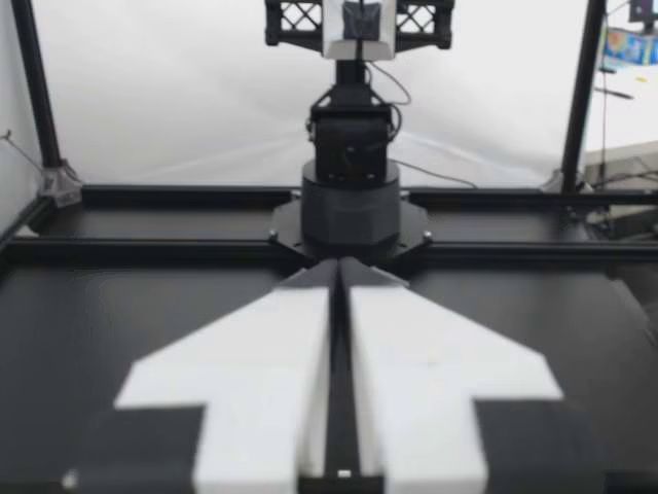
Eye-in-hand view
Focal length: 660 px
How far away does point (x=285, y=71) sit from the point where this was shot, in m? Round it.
1.03 meters.
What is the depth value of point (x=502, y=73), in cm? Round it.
The depth is 95 centimeters.
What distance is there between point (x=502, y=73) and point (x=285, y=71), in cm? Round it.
About 33 centimeters, straight-line.
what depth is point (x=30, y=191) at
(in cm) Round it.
It's 88 centimeters away.
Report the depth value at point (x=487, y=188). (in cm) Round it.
91 centimeters or so.
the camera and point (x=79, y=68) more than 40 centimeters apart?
yep
